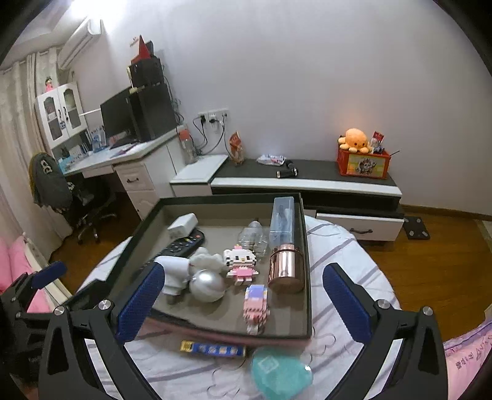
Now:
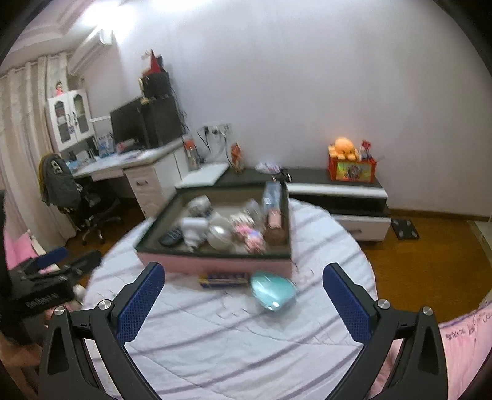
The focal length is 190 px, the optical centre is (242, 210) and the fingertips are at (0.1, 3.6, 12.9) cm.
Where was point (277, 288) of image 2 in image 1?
[286, 375]
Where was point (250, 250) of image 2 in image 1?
[250, 320]
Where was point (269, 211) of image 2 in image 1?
[278, 244]
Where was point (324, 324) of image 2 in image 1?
out of view
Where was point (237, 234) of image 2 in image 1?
[232, 278]
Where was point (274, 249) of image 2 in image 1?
[283, 309]
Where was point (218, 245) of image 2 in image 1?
[205, 298]
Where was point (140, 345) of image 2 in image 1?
out of view
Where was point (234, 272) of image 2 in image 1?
[228, 343]
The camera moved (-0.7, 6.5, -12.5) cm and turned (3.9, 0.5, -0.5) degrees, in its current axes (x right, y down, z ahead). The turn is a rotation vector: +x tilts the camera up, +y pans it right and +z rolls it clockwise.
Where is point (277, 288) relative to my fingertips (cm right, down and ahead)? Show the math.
Match in image 1: (286, 375)
Lens distortion: too large to triangulate
Estimated depth ~ 24.5 cm
Right of the camera ~ 4.8 cm
Down from the camera ~ 10.8 cm
From the fingertips = (right, down, depth) - fingertips = (4.8, 10.8, 24.5) - (0.1, 3.6, 12.9) = (4.7, 7.2, 11.6) cm
If I closed now, would that point be between the fingertips? no
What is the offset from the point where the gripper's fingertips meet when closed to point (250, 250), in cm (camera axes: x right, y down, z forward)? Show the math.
Match in image 1: (250, 320)
Lens distortion: too large to triangulate
Estimated depth ~ 29.3 cm
Right of the camera ~ 1.4 cm
Down from the camera ~ 6.1 cm
From the fingertips = (right, down, depth) - fingertips = (1.4, 6.1, 29.3) - (0.1, 3.6, 12.9) = (1.3, 2.5, 16.4) cm
If I closed now, would that point be between the fingertips? no
